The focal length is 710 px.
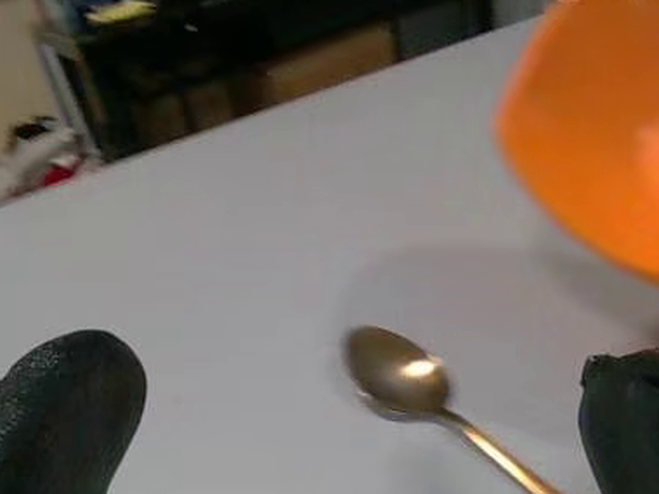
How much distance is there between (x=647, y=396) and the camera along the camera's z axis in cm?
8.4

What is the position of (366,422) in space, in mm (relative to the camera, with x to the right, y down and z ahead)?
(16, 78, 308)

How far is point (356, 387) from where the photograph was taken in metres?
0.330

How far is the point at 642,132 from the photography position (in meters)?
0.327

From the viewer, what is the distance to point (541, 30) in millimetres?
326

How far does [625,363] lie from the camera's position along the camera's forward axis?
0.093 meters

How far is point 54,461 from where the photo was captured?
0.233 ft

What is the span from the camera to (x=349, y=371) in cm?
32.3

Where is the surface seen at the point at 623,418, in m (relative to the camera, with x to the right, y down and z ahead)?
(0.038, 0.022, 0.091)

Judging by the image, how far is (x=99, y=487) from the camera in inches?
3.55

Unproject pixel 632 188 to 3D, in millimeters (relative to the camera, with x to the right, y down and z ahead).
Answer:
(129, -25, 309)

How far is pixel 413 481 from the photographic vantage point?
273 mm
